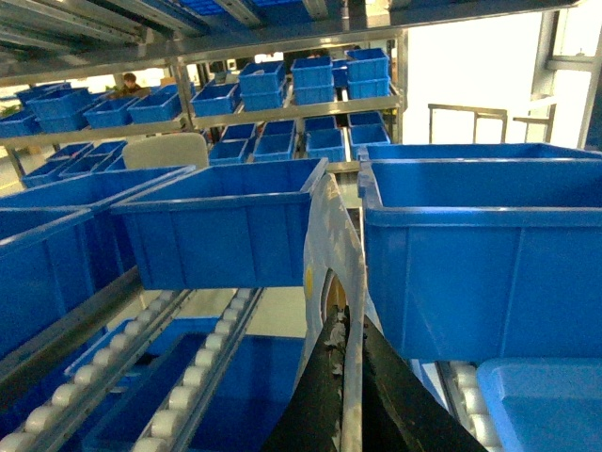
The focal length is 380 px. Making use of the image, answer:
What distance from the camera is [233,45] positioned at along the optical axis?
2.830 ft

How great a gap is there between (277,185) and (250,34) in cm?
37.1

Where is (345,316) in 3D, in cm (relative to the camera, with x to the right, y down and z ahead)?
(0.8, 2.0, 9.0)

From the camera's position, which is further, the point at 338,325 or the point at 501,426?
the point at 501,426

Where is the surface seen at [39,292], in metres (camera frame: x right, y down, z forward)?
(-0.400, 0.087, 0.550)

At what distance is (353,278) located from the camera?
9.5 centimetres

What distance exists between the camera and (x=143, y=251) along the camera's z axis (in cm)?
68.0

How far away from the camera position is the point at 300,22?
83.8 centimetres

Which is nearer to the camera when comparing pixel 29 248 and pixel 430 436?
pixel 430 436

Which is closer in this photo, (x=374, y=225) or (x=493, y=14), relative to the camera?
(x=374, y=225)

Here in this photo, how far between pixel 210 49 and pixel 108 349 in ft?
2.223

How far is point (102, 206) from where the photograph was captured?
2.202 ft

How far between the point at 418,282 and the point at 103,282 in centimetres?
57.5

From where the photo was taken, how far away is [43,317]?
0.559 metres

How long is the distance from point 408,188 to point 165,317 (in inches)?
19.41

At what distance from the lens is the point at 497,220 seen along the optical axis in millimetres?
350

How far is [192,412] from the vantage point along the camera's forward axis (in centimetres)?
43.2
